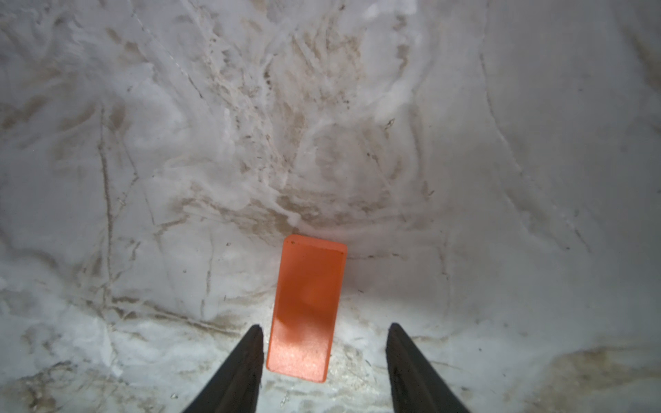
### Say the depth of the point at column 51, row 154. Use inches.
5 inches

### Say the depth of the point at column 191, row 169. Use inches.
5 inches

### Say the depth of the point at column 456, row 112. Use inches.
4 inches

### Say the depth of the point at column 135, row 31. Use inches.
5 inches

